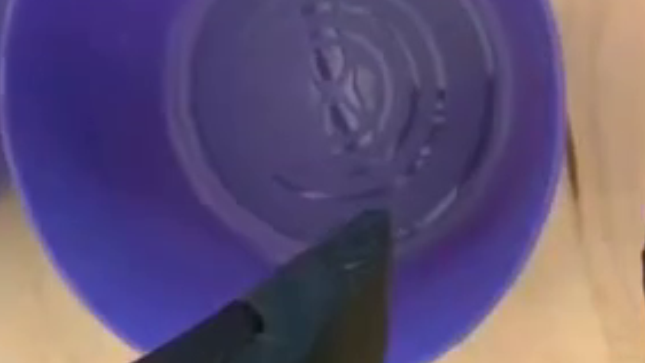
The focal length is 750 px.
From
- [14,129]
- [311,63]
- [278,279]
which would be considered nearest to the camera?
[278,279]

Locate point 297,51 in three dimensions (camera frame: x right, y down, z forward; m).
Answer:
(-0.006, -0.033, 0.189)

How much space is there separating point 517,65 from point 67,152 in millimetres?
104

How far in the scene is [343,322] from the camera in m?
0.07

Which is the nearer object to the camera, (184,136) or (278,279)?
(278,279)

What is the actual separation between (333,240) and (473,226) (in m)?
0.09

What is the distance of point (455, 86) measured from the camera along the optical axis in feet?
0.58

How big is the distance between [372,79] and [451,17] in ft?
0.08

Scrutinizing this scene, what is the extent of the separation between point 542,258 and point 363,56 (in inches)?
2.62

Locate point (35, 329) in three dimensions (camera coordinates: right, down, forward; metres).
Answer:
(-0.080, 0.041, 0.228)

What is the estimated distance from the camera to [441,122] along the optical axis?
18.0cm

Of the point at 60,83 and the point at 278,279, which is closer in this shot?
the point at 278,279

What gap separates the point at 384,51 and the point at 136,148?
0.07 metres

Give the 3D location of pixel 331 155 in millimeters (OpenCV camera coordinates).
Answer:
(3, -7, 191)

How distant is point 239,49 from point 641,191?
106 millimetres

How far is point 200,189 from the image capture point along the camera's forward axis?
20.2 cm

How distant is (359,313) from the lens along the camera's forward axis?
0.262 ft

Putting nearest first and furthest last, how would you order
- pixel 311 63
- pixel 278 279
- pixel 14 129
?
pixel 278 279 < pixel 14 129 < pixel 311 63

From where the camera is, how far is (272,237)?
199 mm

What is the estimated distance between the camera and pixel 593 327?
177mm

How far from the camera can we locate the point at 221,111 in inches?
7.79

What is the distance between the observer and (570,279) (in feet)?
0.58
